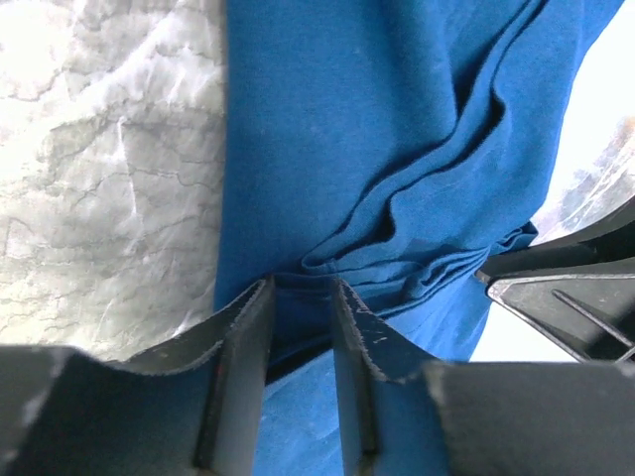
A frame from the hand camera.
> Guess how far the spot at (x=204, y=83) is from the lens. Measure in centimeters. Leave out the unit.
10.6
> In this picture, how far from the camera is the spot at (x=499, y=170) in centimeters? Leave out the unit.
17.4
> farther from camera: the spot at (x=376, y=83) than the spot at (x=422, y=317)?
No.
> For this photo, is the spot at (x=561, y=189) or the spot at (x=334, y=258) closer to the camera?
spot at (x=334, y=258)
